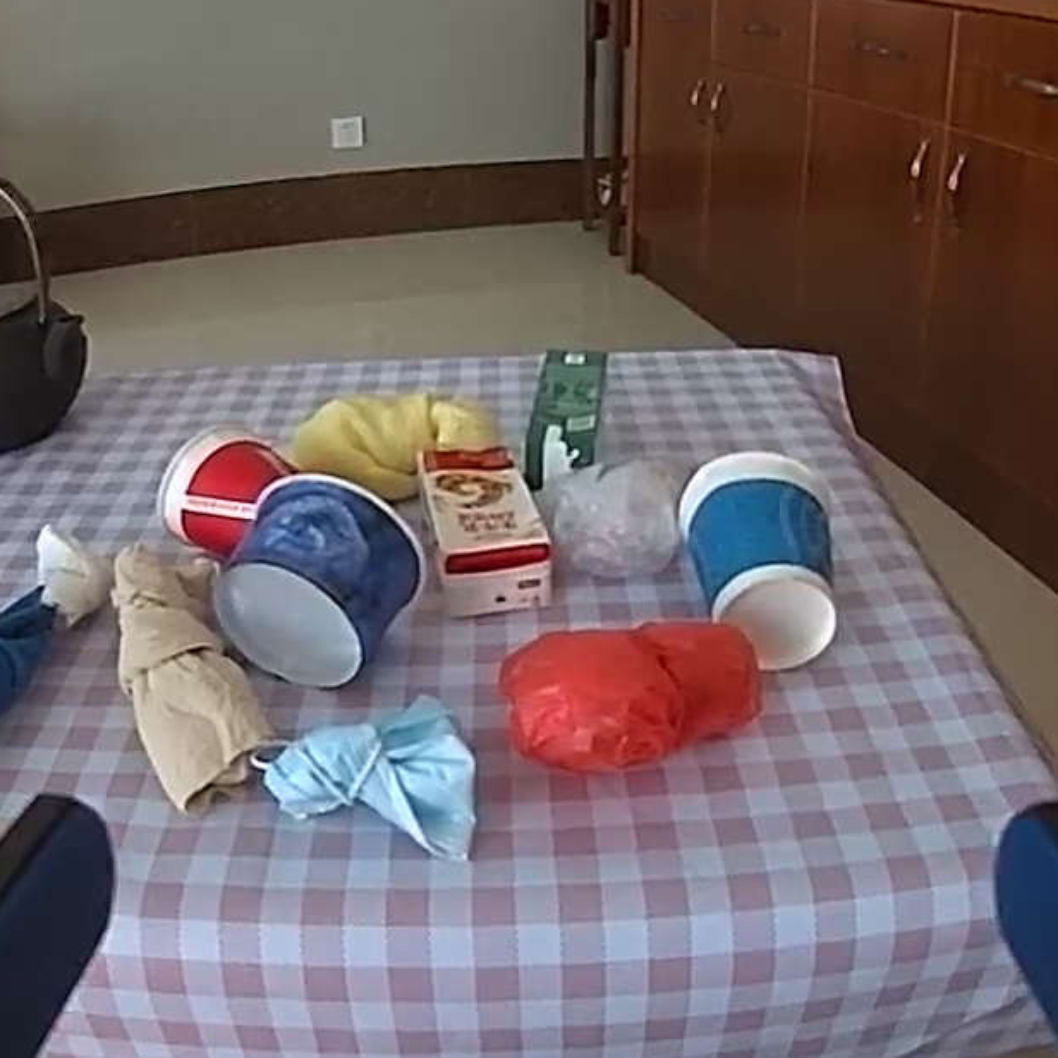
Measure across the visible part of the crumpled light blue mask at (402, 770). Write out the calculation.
Physical size ≈ 6.7 cm
Endpoints: (295, 740), (475, 791)
Size in the image = √((475 - 295)² + (791 - 740)²) = 187 px
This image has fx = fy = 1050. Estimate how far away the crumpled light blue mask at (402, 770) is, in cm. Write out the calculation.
Distance from the camera = focal length × physical size / size in the image = 1050 × 6.7 / 187 = 37.6 cm
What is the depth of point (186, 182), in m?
2.655
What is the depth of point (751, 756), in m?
0.401
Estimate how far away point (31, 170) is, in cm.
250.5
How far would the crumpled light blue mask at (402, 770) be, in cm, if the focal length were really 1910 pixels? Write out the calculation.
Distance from the camera = focal length × physical size / size in the image = 1910 × 6.7 / 187 = 68.4 cm
